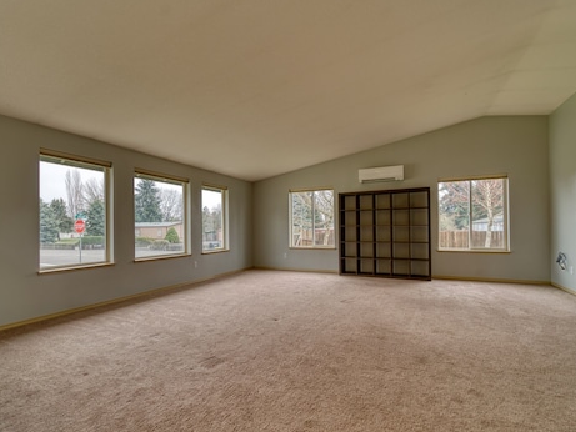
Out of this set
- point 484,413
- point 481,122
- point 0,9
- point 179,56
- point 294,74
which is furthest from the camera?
point 481,122

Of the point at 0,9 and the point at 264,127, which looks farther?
the point at 264,127

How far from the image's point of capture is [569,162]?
474 centimetres

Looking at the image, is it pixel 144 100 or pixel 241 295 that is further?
pixel 241 295

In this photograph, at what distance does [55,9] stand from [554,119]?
22.8ft

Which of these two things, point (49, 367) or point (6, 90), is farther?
point (6, 90)

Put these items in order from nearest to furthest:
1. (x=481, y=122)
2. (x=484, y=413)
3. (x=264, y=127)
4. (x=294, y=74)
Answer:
(x=484, y=413) → (x=294, y=74) → (x=264, y=127) → (x=481, y=122)

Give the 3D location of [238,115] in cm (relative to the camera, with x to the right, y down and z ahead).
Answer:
(-66, -134, 417)

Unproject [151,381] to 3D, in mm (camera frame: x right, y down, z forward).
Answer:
(-959, 1173, 2175)

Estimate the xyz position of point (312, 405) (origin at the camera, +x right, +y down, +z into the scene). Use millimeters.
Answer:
(155, 1150, 1839)

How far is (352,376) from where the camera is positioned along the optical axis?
7.19 ft

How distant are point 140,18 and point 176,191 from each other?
155 inches

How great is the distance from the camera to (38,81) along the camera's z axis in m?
2.93

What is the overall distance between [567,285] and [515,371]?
380 centimetres

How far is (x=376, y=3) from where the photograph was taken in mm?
2440

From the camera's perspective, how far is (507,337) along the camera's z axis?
2.89m

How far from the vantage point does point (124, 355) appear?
8.66 ft

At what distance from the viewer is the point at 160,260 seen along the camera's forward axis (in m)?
5.37

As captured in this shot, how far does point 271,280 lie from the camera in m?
6.23

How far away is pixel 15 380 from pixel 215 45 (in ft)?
9.84

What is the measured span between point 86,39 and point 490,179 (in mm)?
6491

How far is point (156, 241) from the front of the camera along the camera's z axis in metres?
5.43

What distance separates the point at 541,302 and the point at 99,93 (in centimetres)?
606
